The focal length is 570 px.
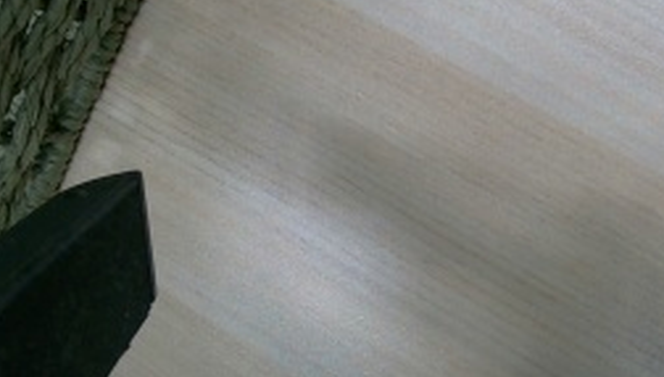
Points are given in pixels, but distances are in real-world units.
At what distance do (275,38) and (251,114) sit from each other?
0.73 inches

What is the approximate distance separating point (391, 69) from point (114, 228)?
0.069 metres

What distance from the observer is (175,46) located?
5.43 inches

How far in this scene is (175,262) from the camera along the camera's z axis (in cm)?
14.8

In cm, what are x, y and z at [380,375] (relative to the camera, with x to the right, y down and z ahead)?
(1.2, 4.4, 13.8)

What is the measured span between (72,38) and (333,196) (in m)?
0.067

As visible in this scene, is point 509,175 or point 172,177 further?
point 172,177

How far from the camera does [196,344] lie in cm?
15.0

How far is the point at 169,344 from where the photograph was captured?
15.2 centimetres

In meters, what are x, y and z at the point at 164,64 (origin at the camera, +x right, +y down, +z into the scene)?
(-0.040, -0.030, 0.139)

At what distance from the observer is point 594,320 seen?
12.3 cm

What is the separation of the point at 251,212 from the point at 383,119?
0.039 meters

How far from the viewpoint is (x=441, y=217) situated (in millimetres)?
128

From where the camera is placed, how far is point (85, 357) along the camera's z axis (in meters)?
0.076

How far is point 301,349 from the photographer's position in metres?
0.143

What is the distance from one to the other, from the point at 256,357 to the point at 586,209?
8.6cm

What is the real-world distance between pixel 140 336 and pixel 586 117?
0.121 metres

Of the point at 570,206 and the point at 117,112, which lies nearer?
the point at 570,206

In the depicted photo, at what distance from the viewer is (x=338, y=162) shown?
13.2cm

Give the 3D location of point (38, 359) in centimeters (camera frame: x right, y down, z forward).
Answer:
(-3.2, 1.9, 6.6)
